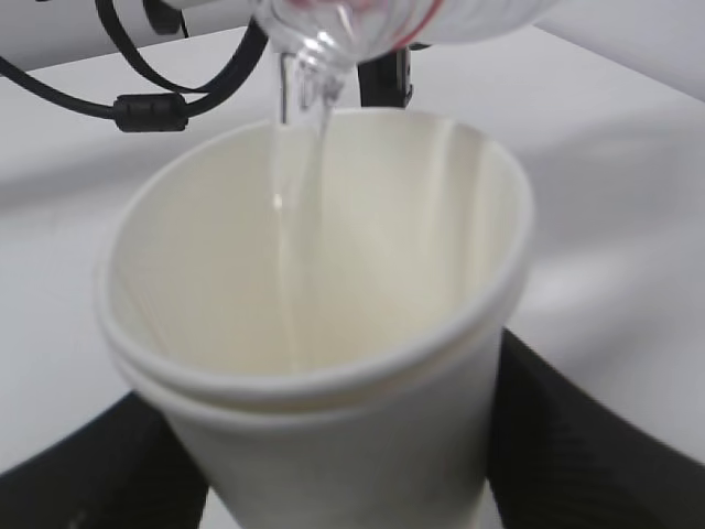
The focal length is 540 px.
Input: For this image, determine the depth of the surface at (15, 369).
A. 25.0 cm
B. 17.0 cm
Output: A
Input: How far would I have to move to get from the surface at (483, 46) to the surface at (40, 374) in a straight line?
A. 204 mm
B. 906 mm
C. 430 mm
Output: C
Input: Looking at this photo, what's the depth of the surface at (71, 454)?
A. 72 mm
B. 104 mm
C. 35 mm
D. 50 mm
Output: A
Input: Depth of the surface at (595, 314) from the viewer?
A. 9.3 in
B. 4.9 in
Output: A
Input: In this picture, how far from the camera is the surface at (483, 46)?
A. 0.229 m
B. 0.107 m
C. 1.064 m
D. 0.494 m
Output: D
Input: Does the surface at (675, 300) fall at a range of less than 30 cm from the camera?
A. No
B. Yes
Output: B
